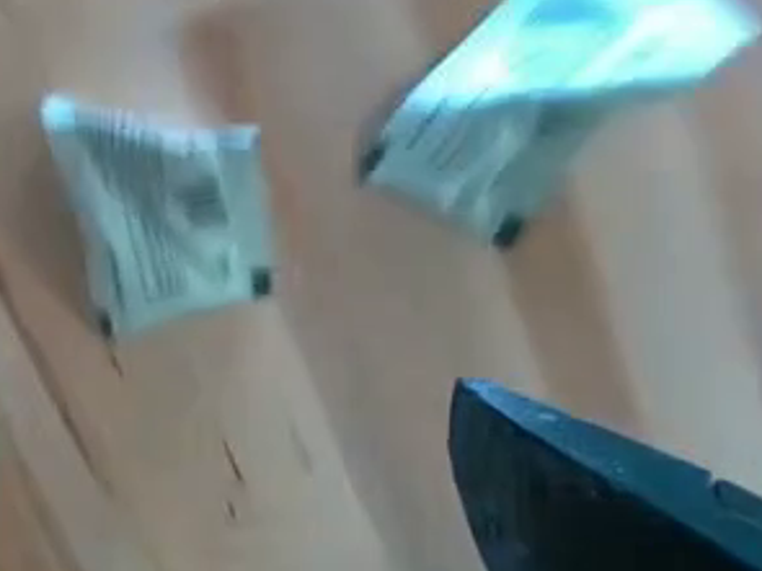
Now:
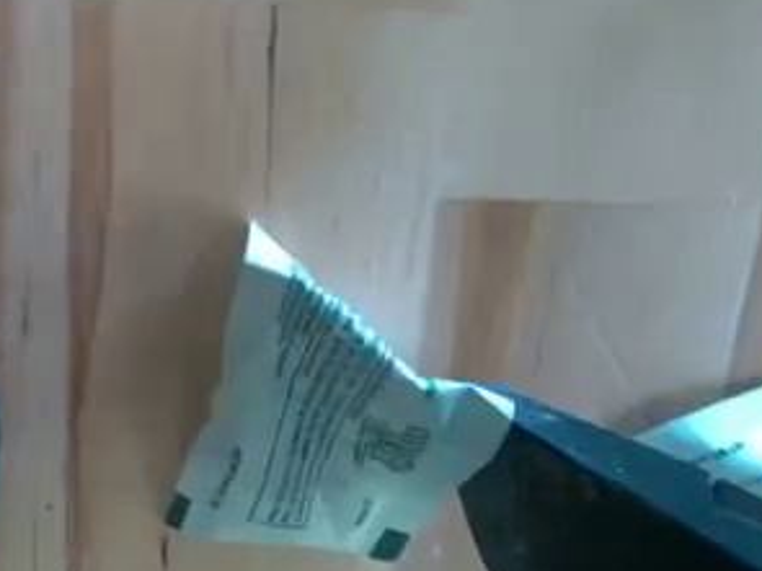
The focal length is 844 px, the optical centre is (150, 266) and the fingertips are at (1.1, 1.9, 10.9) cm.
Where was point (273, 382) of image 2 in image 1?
[106, 195]
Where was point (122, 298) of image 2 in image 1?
out of view
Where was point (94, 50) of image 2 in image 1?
out of view
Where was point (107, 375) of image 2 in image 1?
[8, 251]
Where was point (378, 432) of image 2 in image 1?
[188, 196]
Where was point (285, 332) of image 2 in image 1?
[93, 161]
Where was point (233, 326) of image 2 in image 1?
[63, 174]
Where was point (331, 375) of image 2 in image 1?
[136, 176]
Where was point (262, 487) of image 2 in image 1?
[141, 273]
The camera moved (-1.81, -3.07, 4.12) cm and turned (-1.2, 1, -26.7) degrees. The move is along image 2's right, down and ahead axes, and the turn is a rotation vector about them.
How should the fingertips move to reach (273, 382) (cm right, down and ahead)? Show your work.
Same point in image 1: (106, 195)
Lens distortion: small
Without the rotation = (106, 195) rotated by (1.2, -1, 26.7) degrees = (132, 162)
Shift in y = 162 - 382 = -220 px
Pixels from centre = 162 - 266 = -104 px
Depth = (focal length * move down - pixels from centre * move ahead) / shift = (844 * (-3.07) - (-104) * 4.12) / (-220) = (-2591.08 - (-428.48)) / (-220) = -2162.6 / (-220) = 9.8 cm
Right of the camera = (x - centre x) * depth / focal length = (273 - 150) * 9.8 / 844 = 1.4 cm
Down from the camera = (y - centre y) * depth / focal length = (382 - 266) * 9.8 / 844 = 1.3 cm
Offset = (right, down, depth) - fingertips = (1.4, 1.3, 9.8) - (1.1, 1.9, 10.9) = (0.3, -0.6, -1.1) cm
Would the fingertips close on that exact spot? yes
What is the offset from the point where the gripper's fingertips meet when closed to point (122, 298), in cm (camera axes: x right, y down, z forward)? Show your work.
Same point in image 1: out of view, so can't triangulate
Estimated depth ≈ 10.9 cm
Right of the camera = (x - centre x) * depth / focal length = (122 - 150) * 10.9 / 844 = -0.4 cm
Down from the camera = (y - centre y) * depth / focal length = (298 - 266) * 10.9 / 844 = 0.4 cm
Offset = (right, down, depth) - fingertips = (-0.4, 0.4, 10.9) - (1.1, 1.9, 10.9) = (-1.5, -1.5, 0.0) cm
Would the fingertips close on that exact spot? maybe
